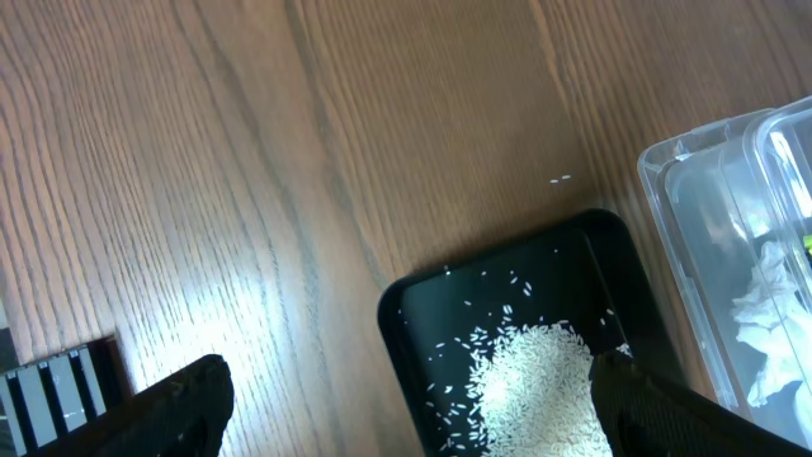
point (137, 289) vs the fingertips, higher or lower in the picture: higher
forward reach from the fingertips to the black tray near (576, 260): 207 mm
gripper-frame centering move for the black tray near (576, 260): right by 131 mm and down by 91 mm
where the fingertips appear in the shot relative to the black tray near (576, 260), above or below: below
